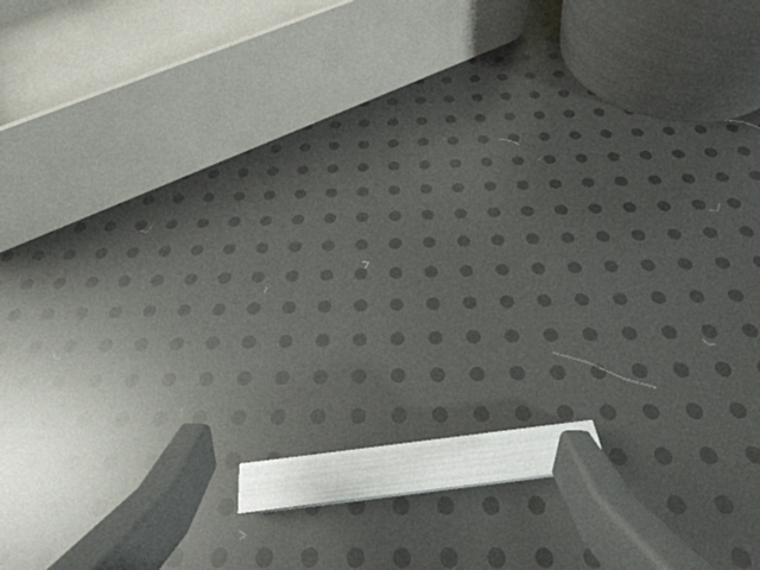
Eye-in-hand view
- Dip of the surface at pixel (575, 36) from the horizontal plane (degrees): 79 degrees
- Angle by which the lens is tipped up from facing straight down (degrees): 28 degrees
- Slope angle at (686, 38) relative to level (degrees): 82 degrees
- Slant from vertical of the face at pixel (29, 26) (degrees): 90 degrees
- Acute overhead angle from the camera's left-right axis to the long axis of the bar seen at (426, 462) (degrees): 6 degrees
